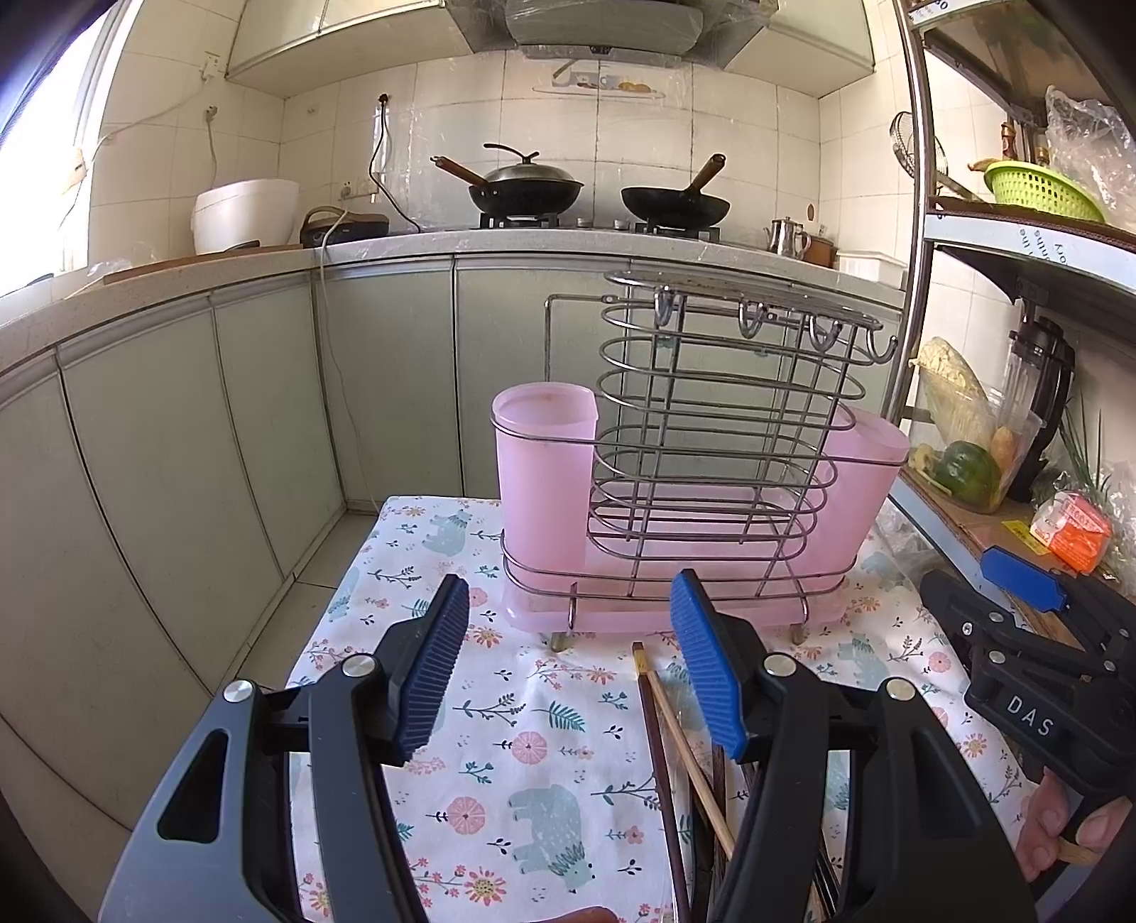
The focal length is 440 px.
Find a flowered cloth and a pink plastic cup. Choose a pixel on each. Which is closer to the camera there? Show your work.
Flowered cloth: at (526, 812), depth ~ 17.6 cm
Pink plastic cup: at (542, 478), depth ~ 23.8 cm
Depths: 17.6 < 23.8
Answer: flowered cloth
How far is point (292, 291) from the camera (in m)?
0.80
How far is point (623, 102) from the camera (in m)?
1.08
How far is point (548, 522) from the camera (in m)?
0.26
